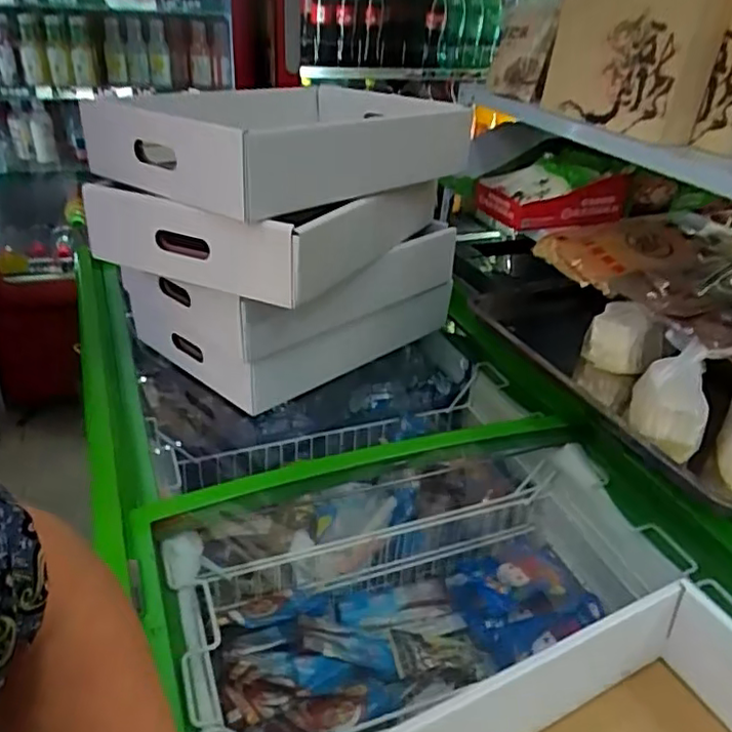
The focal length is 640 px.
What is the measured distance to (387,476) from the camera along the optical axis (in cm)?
93.7

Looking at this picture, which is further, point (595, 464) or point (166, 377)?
point (166, 377)

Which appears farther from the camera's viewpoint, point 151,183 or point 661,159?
point 661,159

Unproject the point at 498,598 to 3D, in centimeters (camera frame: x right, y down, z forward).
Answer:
(20.9, 36.6, 101.7)

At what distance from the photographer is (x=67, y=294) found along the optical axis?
184.2 cm

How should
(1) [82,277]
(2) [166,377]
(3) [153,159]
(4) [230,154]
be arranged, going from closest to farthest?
1. (4) [230,154]
2. (3) [153,159]
3. (2) [166,377]
4. (1) [82,277]

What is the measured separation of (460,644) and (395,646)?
113mm

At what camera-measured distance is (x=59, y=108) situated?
1.89m

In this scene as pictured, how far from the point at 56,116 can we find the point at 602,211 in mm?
1585

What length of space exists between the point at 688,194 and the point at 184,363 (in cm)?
115.6

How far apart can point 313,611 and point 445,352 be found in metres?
0.67

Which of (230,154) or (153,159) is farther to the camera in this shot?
(153,159)

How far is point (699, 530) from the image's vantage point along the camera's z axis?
2.860 feet

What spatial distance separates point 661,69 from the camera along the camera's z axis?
1.07 meters

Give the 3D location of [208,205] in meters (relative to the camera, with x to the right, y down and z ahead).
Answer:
(-0.195, -0.199, 0.800)

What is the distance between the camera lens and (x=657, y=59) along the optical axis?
107.3 cm

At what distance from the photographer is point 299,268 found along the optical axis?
2.672 feet

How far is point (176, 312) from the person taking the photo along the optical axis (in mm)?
1009

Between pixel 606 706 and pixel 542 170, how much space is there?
107.0 cm

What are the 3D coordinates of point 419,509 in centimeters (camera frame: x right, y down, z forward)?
(10.1, 26.8, 120.6)

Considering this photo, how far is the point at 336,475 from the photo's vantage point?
89.2 cm

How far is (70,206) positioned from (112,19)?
0.55m

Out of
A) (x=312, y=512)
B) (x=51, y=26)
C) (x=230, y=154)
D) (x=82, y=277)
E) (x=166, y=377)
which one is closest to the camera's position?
(x=230, y=154)
